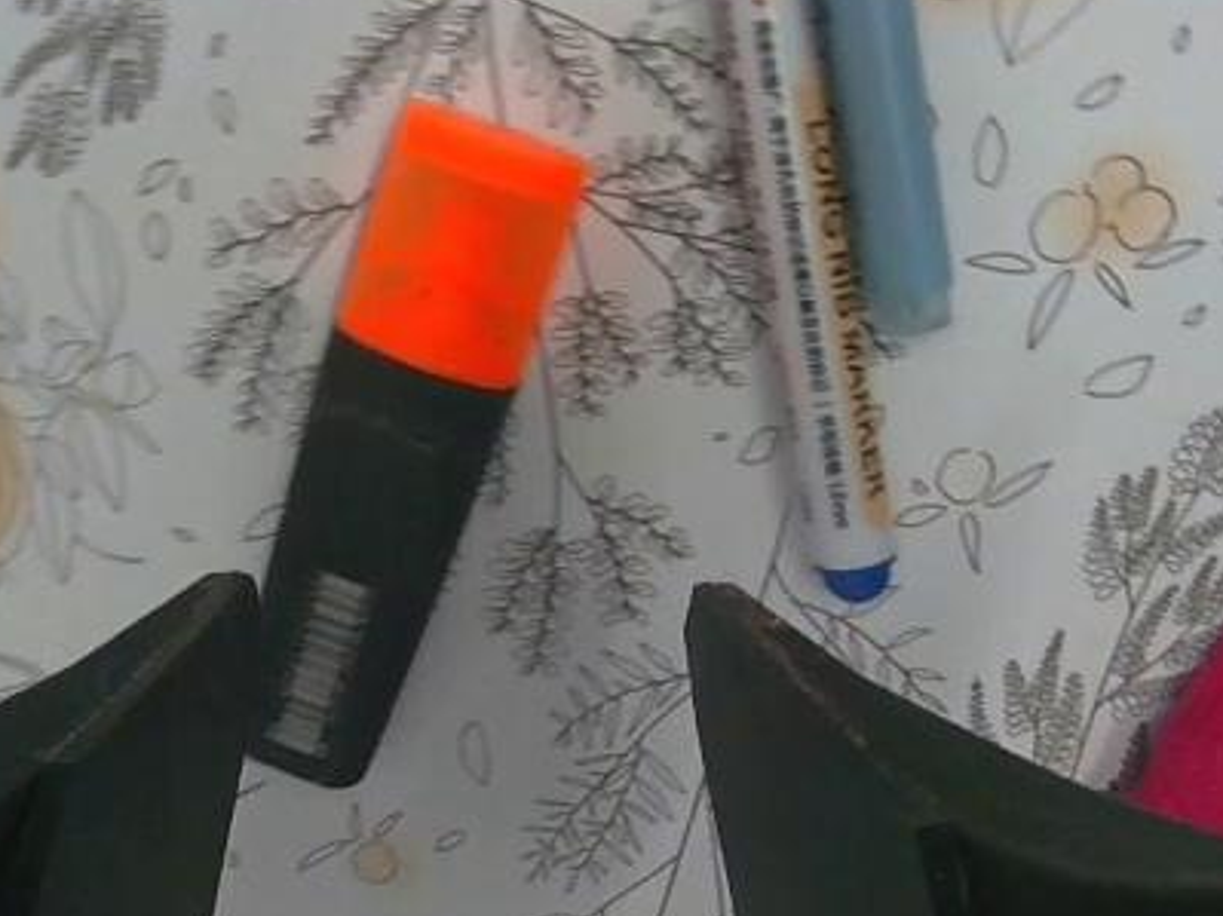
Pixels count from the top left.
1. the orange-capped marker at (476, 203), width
2.5 cm
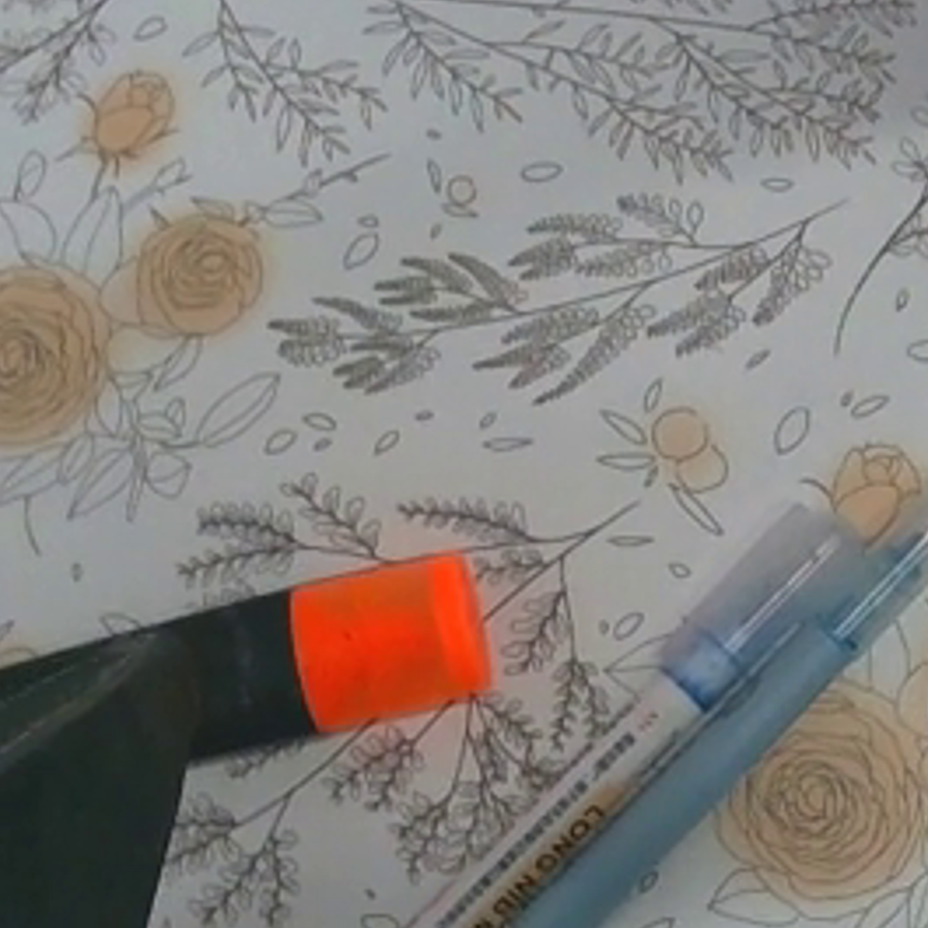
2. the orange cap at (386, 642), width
3.4 cm
